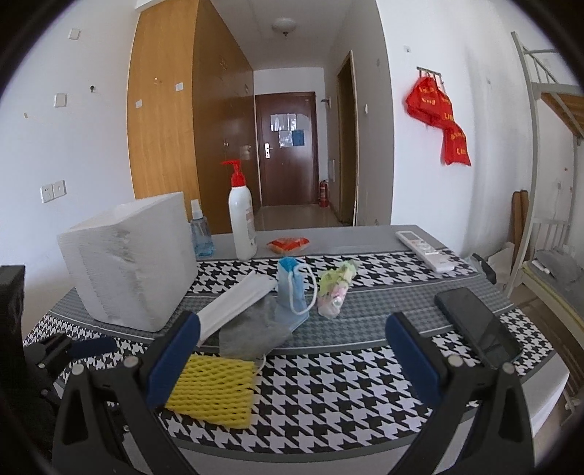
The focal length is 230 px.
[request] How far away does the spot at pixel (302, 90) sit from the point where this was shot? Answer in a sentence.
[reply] Measured from the camera, the spot at pixel (302, 90) is 3123mm away.
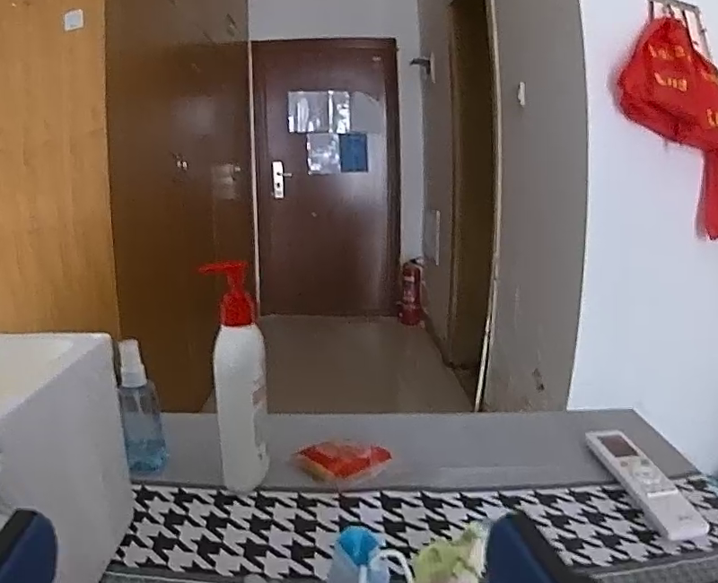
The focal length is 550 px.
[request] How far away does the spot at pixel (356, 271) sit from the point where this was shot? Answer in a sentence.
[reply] Measured from the camera, the spot at pixel (356, 271) is 4013mm away.
